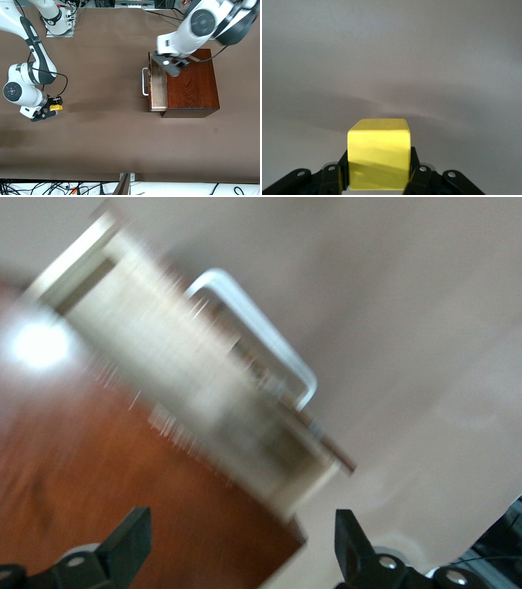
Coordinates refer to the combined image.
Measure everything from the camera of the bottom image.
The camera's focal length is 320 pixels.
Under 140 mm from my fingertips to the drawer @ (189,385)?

No.

